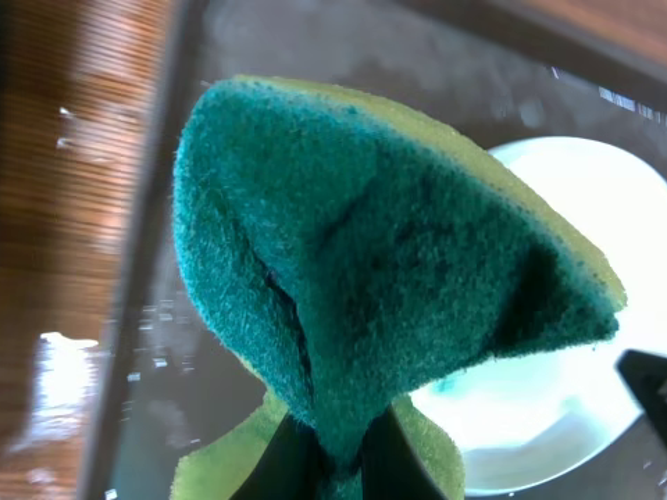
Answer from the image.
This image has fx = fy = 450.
the surface at (424, 359) vs the surface at (171, 135) farther	surface at (171, 135)
the surface at (81, 450) depth estimate (inches)	8.2
the surface at (74, 354) or the surface at (357, 207) farther away	surface at (74, 354)
the surface at (78, 399) distance from viewpoint (inches)	7.9
lens-to-surface at (154, 265) distance (inches)	7.5
